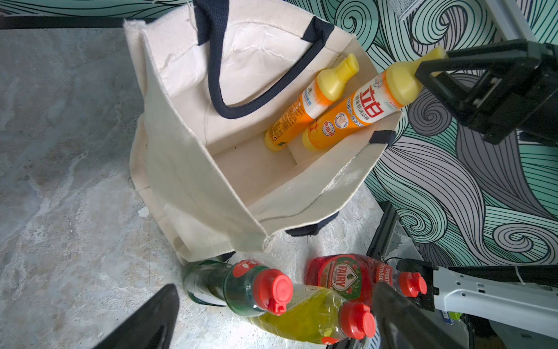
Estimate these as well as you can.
A ruler laid along the orange yellow-capped plastic bottle at (322,92) would read about 22.9 cm.
Measured point to point, the canvas bag at (239,66) and the orange yellow-capped plastic bottle at (322,92) are 15.0 cm apart.
In reality, the orange yellow-capped plastic bottle at (322,92) is 5.1 cm wide.
